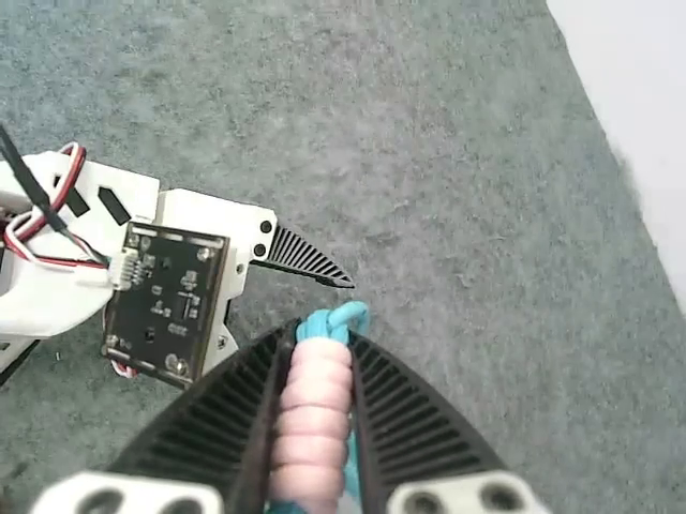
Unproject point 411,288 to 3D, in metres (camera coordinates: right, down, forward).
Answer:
(0.047, 0.025, 0.389)

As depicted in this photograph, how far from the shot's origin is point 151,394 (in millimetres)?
305

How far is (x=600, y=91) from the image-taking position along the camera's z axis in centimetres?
51.3

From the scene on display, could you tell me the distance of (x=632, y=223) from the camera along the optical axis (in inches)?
19.79

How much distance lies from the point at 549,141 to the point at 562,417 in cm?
26.2

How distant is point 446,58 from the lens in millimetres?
460

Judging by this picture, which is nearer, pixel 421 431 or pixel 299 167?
pixel 421 431

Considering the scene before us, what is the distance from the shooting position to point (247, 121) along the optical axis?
37.0cm

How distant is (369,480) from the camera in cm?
8.2

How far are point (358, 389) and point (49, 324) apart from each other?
10.7 cm

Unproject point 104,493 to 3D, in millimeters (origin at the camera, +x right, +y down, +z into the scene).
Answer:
(-35, 33, 68)

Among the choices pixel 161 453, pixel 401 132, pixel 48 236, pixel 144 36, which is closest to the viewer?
pixel 161 453

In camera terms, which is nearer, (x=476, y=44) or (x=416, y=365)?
(x=416, y=365)

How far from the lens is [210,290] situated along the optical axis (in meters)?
0.129

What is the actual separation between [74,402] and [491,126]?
0.403m

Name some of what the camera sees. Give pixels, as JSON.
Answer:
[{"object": "blue cord", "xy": [334, 319]}]

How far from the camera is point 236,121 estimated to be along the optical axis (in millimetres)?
367

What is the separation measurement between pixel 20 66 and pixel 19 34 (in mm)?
25
